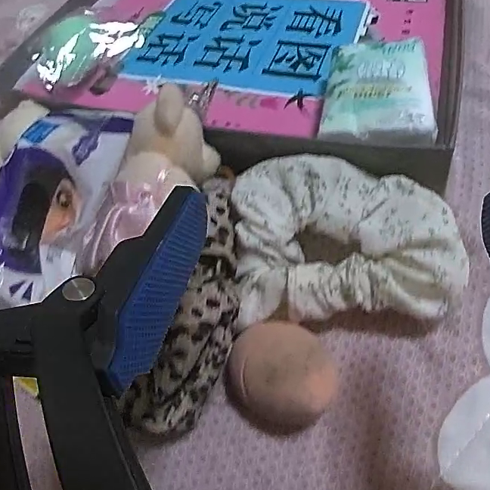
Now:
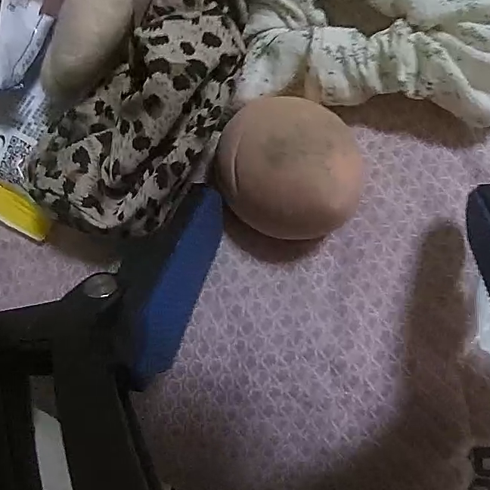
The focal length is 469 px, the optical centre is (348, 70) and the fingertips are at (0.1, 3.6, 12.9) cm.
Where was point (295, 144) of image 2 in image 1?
[282, 370]
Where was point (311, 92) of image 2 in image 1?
[292, 315]
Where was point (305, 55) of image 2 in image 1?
[285, 291]
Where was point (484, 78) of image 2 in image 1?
[424, 291]
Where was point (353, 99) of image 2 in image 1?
[326, 316]
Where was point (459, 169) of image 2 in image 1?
[416, 354]
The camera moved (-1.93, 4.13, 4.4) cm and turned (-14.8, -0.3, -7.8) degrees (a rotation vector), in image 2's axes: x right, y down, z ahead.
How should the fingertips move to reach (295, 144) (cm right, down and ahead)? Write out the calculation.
Same point in image 1: (282, 370)
Lens distortion: too large to triangulate
Depth ~ 10.8 cm
Right of the camera = (x - centre x) * depth / focal length = (295 - 348) * 10.8 / 469 = -1.2 cm
Down from the camera = (y - centre y) * depth / focal length = (144 - 70) * 10.8 / 469 = 1.7 cm
Offset = (right, down, depth) - fingertips = (-1.2, 1.7, 10.8) - (0.1, 3.6, 12.9) = (-1.3, -1.9, -2.1) cm
Between the fingers? no
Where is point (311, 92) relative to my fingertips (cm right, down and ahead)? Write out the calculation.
Same point in image 1: (292, 315)
Lens distortion: too large to triangulate
Depth ~ 14.2 cm
Right of the camera = (x - centre x) * depth / focal length = (311 - 348) * 14.2 / 469 = -1.1 cm
Down from the camera = (y - centre y) * depth / focal length = (92 - 70) * 14.2 / 469 = 0.7 cm
Offset = (right, down, depth) - fingertips = (-1.1, 0.7, 14.2) - (0.1, 3.6, 12.9) = (-1.2, -2.9, 1.3) cm
Between the fingers? no
